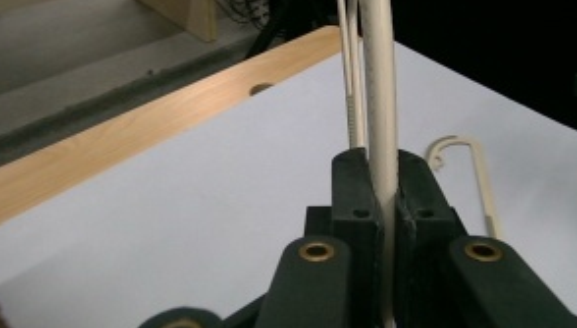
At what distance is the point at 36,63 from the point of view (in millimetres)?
1637

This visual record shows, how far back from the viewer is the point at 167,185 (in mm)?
456

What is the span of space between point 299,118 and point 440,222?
0.474 m

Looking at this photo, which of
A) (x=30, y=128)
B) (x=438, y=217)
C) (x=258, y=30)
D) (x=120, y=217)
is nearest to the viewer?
(x=438, y=217)

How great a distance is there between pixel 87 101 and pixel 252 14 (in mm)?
810

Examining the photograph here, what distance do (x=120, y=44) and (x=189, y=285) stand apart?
1617 millimetres

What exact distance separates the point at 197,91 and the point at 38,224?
0.269 m

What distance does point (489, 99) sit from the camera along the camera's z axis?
0.604 meters

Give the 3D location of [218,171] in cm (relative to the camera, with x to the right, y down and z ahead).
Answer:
(-7.4, 0.8, 47.4)

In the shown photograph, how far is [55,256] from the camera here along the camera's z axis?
0.392 m

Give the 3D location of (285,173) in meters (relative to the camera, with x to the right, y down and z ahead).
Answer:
(-0.002, 0.011, 0.476)

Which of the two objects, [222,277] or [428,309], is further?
[222,277]

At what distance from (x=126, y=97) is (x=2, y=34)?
2.094ft

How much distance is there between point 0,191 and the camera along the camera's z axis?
0.464m

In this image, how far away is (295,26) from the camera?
1.680 m

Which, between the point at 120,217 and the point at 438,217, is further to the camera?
the point at 120,217

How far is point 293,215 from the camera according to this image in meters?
0.434

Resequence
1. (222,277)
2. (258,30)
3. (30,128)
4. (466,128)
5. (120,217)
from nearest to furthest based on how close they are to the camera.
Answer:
(222,277)
(120,217)
(466,128)
(30,128)
(258,30)

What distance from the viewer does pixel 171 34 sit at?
1.841 metres

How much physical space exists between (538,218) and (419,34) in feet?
3.053

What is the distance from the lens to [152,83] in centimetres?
162.7

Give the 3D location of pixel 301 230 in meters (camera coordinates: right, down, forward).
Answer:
(0.014, 0.065, 0.421)

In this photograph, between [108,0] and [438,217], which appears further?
[108,0]
